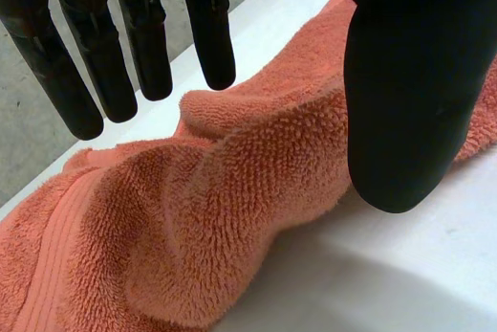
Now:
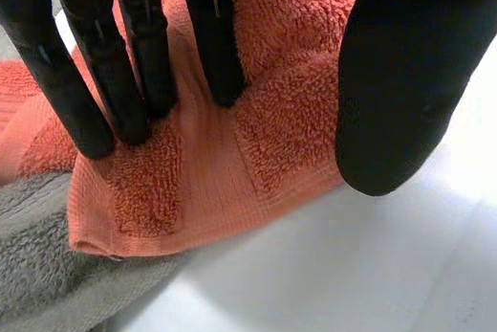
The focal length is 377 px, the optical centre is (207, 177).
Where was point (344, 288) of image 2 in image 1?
out of view
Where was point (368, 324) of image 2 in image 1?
out of view
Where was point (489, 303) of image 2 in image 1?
out of view
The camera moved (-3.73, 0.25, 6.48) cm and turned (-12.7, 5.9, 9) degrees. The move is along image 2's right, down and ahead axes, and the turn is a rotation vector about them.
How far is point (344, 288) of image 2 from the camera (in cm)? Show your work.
Match in image 1: out of view, so can't triangulate
Estimated depth ≈ 10.0 cm
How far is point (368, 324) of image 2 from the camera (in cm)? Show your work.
Match in image 1: out of view, so can't triangulate
Estimated depth ≈ 9.3 cm
